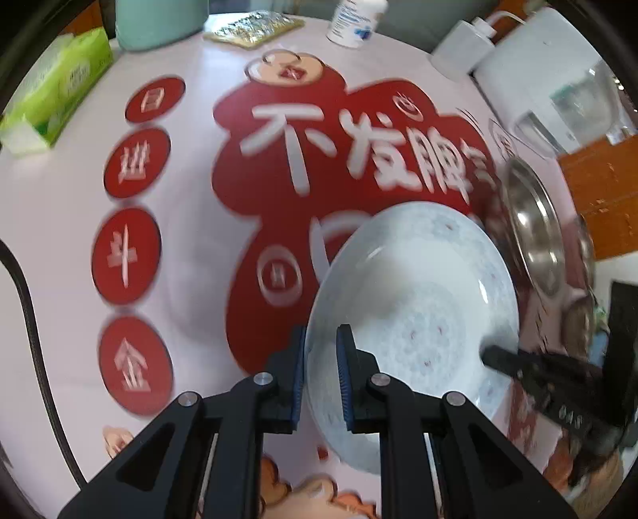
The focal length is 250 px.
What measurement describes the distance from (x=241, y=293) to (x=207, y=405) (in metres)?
0.071

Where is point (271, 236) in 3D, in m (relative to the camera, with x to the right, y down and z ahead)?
(-0.027, -0.020, 0.140)

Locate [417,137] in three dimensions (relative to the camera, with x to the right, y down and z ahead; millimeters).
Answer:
(93, -124, 191)

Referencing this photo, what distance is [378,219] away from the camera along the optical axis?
135 mm

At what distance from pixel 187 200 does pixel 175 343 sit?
0.084m

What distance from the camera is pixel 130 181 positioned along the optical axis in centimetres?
12.0

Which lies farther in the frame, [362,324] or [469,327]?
[469,327]

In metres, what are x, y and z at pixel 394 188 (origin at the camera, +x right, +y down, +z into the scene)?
(0.058, -0.062, 0.171)

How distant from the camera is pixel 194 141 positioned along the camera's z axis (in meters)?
0.136

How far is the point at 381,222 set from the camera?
13.6 cm

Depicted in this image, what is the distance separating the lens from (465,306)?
0.160 metres

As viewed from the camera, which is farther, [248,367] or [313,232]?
[313,232]

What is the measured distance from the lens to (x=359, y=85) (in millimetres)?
185

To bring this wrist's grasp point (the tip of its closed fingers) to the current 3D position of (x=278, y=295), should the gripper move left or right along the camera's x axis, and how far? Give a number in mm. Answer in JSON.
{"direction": "left", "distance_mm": 21}

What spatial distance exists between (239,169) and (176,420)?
0.140m

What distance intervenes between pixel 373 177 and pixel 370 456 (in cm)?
18.2

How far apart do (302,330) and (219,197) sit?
0.092 metres

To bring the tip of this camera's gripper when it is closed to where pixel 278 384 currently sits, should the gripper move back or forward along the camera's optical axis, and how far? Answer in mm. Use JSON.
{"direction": "back", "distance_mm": 53}

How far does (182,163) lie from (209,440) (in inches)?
6.03

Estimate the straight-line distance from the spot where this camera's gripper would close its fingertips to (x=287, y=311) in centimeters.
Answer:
2.1

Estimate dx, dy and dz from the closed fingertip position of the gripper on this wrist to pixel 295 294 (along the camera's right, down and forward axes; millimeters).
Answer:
(-12, -21, 8)

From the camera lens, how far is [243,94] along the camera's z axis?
151 millimetres

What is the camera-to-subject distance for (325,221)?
0.151 meters

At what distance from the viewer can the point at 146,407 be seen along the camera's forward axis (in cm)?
10.3
